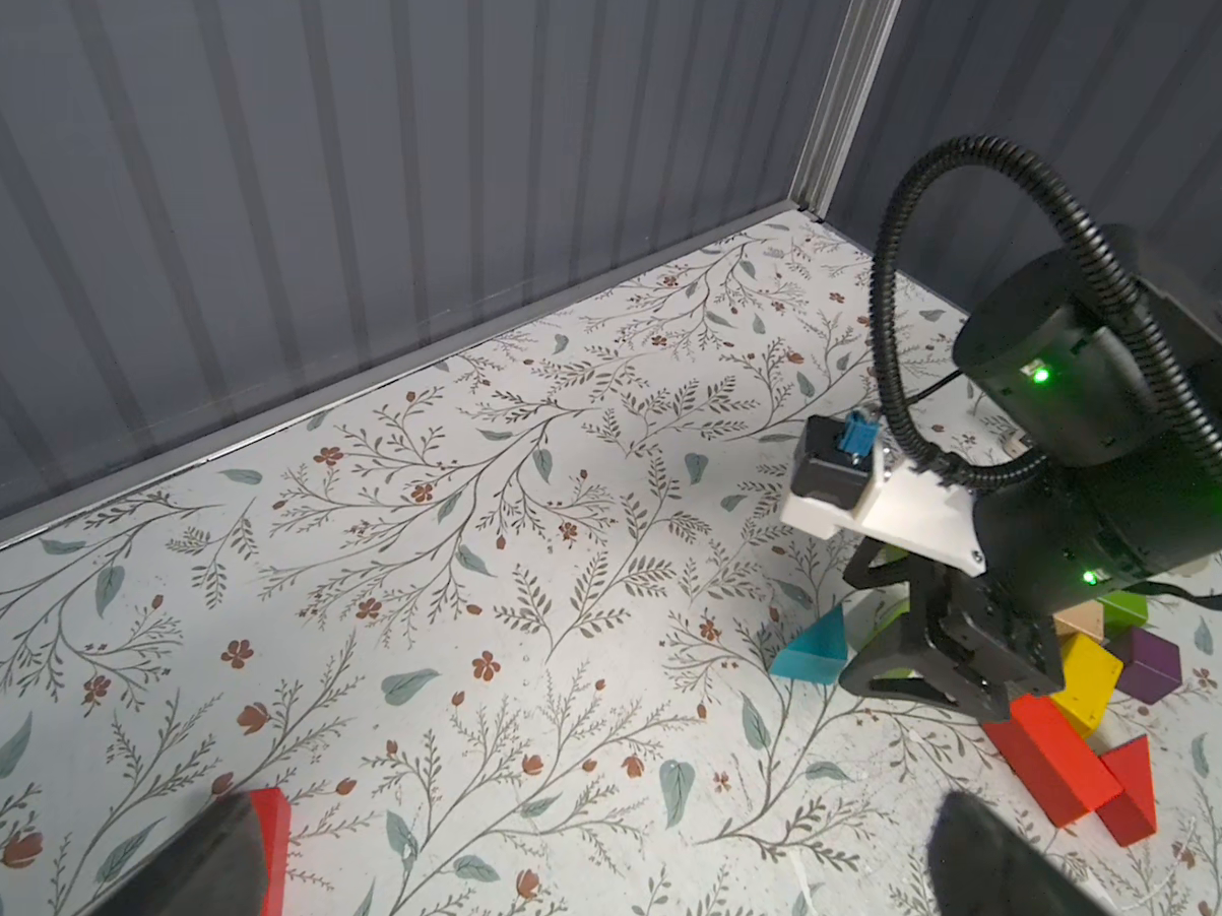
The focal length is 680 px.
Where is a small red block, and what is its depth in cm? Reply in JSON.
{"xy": [1071, 784], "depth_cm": 37.0}
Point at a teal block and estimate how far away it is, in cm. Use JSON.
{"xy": [813, 657], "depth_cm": 40.6}
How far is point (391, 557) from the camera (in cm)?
44.8
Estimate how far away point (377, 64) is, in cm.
44.6
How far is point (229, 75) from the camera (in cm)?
39.4
